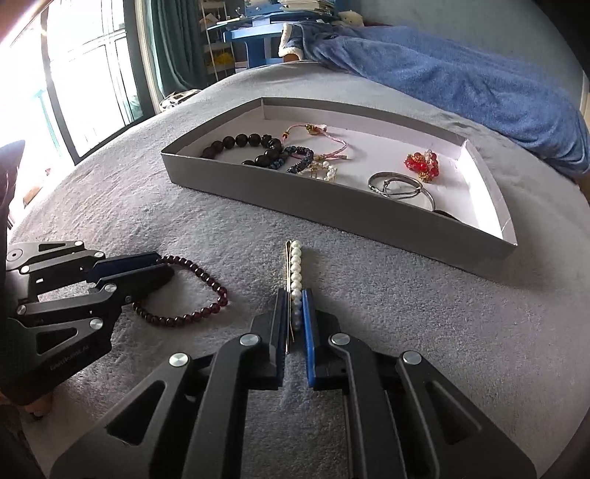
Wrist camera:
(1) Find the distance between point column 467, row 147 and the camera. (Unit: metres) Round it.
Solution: 0.19 m
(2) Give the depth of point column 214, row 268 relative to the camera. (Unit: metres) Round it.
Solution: 0.13 m
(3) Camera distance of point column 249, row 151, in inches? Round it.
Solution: 9 in
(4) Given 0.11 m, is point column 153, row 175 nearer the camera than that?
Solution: no
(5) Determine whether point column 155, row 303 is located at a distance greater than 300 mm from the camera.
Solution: no
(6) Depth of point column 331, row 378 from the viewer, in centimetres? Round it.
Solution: 6 cm
